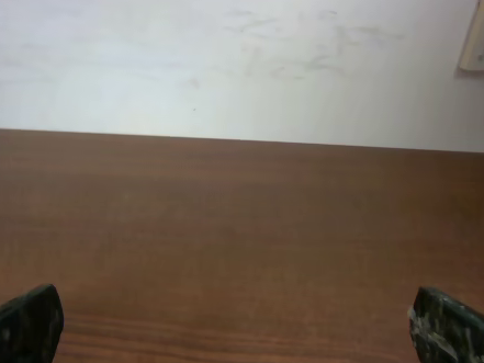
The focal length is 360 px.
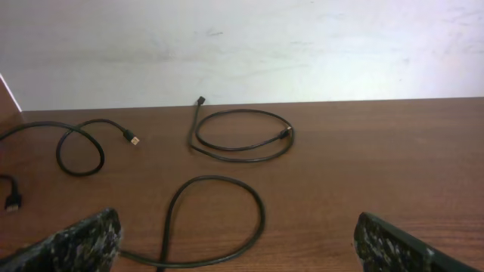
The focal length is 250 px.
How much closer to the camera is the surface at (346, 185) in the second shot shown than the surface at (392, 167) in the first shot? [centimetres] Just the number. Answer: 20.9
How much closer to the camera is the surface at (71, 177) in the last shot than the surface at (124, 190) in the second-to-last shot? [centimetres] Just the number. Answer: 8.2
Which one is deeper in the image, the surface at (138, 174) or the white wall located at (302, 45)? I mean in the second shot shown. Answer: white wall located at (302, 45)
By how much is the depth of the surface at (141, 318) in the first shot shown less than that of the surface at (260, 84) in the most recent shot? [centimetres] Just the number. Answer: 30.6
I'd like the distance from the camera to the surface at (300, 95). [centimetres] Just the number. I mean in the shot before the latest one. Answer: 58.9
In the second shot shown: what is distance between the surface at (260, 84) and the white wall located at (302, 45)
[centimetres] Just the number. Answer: 13.1
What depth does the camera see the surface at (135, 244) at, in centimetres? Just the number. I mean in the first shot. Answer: 37.7
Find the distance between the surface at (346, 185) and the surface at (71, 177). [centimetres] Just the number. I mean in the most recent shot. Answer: 42.7
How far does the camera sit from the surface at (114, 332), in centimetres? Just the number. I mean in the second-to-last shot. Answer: 28.2
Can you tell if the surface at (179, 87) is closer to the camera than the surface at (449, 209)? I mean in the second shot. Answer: No
